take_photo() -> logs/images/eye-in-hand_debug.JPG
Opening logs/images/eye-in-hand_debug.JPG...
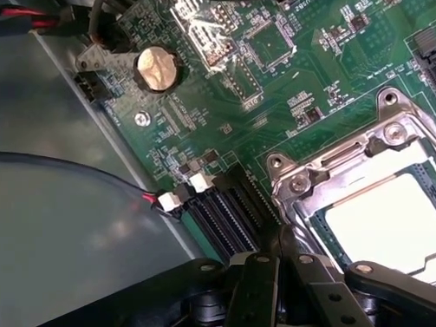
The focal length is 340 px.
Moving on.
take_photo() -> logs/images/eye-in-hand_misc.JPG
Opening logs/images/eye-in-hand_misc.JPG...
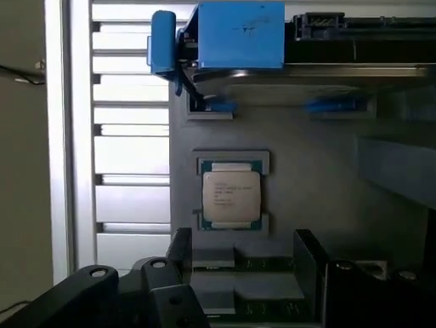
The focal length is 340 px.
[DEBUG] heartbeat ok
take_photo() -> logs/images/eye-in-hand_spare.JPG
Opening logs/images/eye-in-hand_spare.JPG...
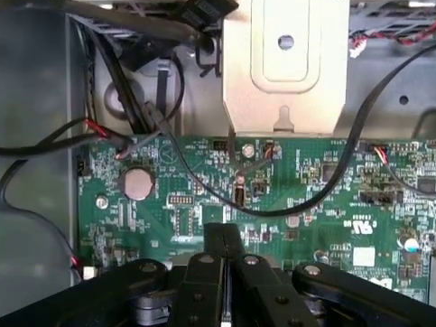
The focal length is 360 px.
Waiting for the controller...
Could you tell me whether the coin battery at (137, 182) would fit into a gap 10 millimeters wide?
No.

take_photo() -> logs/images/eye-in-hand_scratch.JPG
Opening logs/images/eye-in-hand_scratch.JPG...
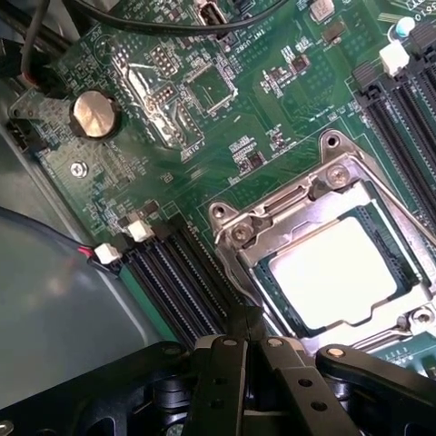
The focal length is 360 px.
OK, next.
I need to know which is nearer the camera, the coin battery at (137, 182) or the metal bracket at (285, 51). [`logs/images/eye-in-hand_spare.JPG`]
The metal bracket is nearer.

